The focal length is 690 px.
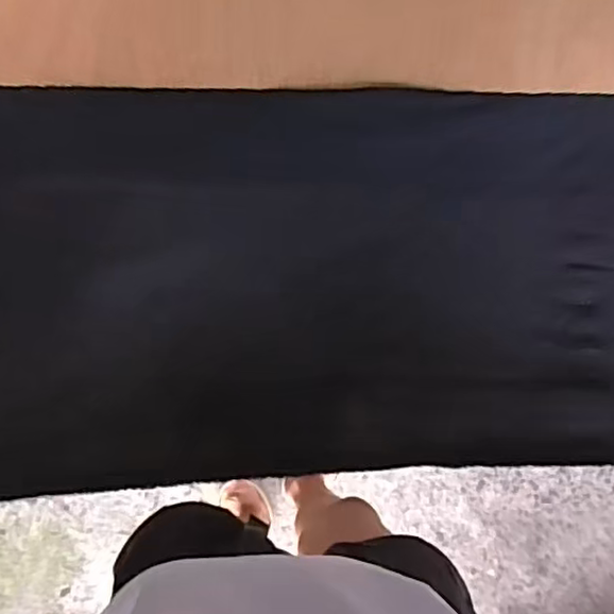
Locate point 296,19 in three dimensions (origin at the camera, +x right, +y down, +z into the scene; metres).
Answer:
(-0.007, -0.244, 0.619)

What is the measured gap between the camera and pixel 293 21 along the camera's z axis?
2.030 ft

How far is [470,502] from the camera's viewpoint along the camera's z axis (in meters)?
1.369

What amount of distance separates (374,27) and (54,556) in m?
1.123

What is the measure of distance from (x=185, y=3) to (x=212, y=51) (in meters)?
0.043

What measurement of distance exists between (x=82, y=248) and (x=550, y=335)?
0.412 meters

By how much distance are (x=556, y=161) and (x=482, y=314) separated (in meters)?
0.151

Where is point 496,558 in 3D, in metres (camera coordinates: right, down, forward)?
(0.395, 0.524, 1.370)

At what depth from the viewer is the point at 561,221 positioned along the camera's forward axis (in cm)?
61.7

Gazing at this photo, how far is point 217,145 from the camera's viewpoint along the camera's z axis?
0.625 metres

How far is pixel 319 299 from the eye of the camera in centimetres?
66.2

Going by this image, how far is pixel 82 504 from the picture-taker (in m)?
1.304

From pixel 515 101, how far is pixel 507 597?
1.110 meters

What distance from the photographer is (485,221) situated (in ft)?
2.076

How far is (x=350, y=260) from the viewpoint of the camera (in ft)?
2.167

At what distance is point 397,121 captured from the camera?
0.638 m

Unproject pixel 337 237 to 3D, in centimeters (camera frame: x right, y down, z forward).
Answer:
(3.0, -6.4, 66.1)

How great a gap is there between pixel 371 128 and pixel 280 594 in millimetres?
410
